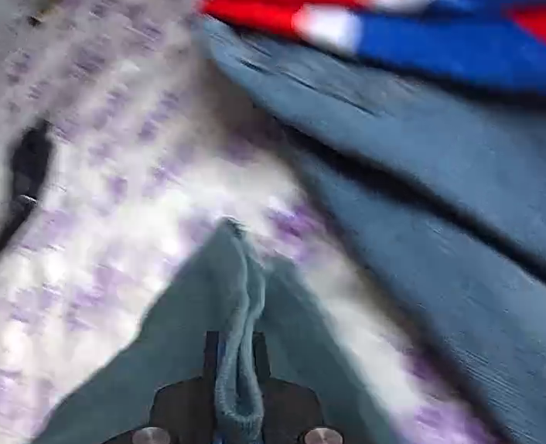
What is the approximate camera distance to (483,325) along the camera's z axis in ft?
0.340

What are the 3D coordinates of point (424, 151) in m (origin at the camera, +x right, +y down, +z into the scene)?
(0.047, -0.022, 0.141)

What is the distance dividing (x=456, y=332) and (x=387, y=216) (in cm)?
4.6

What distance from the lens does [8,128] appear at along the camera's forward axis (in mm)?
679

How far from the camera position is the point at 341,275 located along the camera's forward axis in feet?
0.512

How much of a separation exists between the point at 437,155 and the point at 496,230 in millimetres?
34

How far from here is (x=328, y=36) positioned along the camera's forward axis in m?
0.204

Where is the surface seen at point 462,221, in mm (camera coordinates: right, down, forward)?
(52, 0, 124)

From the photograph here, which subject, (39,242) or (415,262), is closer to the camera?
(415,262)

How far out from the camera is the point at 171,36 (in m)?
0.494

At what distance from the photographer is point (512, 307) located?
10.1cm

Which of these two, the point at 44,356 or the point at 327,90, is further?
the point at 44,356

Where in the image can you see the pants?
[240, 366]

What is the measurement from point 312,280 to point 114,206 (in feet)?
0.740

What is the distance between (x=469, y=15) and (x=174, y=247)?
0.179m

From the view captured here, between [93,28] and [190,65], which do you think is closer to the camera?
[190,65]

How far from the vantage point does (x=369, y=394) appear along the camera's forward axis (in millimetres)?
122

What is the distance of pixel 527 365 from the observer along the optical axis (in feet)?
0.300
